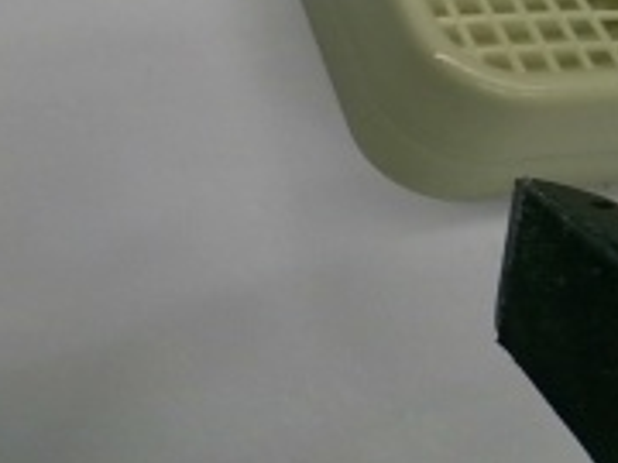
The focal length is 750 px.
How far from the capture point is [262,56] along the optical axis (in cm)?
18.0

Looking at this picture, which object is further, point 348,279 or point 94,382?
point 348,279

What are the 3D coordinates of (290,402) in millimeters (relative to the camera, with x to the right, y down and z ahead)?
(-4, 31, 139)

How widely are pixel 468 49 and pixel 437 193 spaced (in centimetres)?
3.4

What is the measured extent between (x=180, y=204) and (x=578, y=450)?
0.087 meters

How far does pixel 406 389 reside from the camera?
14.6cm

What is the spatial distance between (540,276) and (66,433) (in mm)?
79

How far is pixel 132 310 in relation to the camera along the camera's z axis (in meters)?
0.139

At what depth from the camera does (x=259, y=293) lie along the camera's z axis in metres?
0.148

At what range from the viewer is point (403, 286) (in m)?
0.158

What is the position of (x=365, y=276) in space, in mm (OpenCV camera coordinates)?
(11, 9, 156)

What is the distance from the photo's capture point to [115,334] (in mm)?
135

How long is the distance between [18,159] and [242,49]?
6.2 centimetres

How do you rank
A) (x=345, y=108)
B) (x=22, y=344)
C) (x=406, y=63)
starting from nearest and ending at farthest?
(x=22, y=344), (x=406, y=63), (x=345, y=108)

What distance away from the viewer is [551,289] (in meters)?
0.096

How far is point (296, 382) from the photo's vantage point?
0.141 meters

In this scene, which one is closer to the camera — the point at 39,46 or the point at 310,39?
the point at 39,46

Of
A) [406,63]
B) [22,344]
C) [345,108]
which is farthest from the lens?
[345,108]

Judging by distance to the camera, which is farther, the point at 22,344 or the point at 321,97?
the point at 321,97

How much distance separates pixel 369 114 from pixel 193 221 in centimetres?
4.6

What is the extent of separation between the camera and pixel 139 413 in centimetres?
13.0

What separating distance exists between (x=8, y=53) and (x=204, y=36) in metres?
0.047

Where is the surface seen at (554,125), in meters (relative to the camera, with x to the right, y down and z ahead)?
(0.047, -0.021, 0.156)
